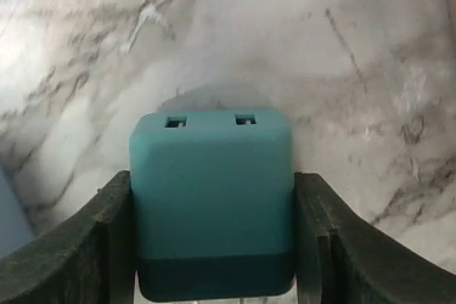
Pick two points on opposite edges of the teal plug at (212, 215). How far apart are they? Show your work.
Physical size ≈ 4.7 cm
Edge pixels: (209, 111), (216, 298)
Apparent size = √((216 - 209)² + (298 - 111)²) = 187 px
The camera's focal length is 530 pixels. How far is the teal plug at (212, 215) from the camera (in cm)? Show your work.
Depth = focal length · physical size / apparent size = 530 · 4.7 / 187 = 13.3 cm
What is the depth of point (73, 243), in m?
0.091
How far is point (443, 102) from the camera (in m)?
0.153
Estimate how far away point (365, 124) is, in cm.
15.5
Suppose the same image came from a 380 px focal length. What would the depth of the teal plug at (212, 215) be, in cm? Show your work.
Depth = focal length · physical size / apparent size = 380 · 4.7 / 187 = 9.6 cm
